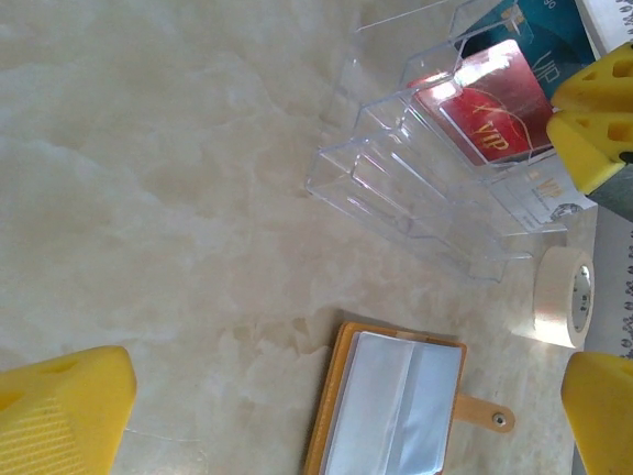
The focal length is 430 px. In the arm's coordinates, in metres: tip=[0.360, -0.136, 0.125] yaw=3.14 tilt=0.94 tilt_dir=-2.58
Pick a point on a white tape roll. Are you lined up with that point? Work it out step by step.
White tape roll: at (563, 305)
Going straight down, the gripper lands at: (130, 300)
Gap right in the image ≈ 0.439 m
Gap up in the image ≈ -0.067 m
Image right, in the arm's axes = (cos(yaw), sin(yaw)) = (cos(3.14), sin(3.14)) = (-1.000, 0.002)
Image up, in the arm's axes = (-sin(yaw), cos(yaw)) = (-0.002, -1.000)
Move = gap right * image right + gap up * image up = 0.439 * (-1.000, 0.002) + (-0.067) * (-0.002, -1.000) = (-0.439, 0.068) m
Goal = tip + move = (0.360, -0.136) + (-0.439, 0.068) = (-0.079, -0.068) m
Distance to move = sqrt((-0.439)^2 + 0.068^2) = 0.444 m
Lined up (within 0.02 m)? 0.444 >= 0.02, so no
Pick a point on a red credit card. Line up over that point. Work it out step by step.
Red credit card: at (491, 107)
Going straight down, the gripper lands at: (130, 300)
Gap right in the image ≈ 0.144 m
Gap up in the image ≈ 0.087 m
Image right, in the arm's axes = (cos(yaw), sin(yaw)) = (cos(3.14), sin(3.14)) = (-1.000, 0.002)
Image up, in the arm's axes = (-sin(yaw), cos(yaw)) = (-0.002, -1.000)
Move = gap right * image right + gap up * image up = 0.144 * (-1.000, 0.002) + 0.087 * (-0.002, -1.000) = (-0.144, -0.087) m
Goal = tip + move = (0.360, -0.136) + (-0.144, -0.087) = (0.216, -0.223) m
Distance to move = sqrt((-0.144)^2 + (-0.087)^2) = 0.168 m
Lined up already (within 0.02 m)? 0.168 >= 0.02, so no
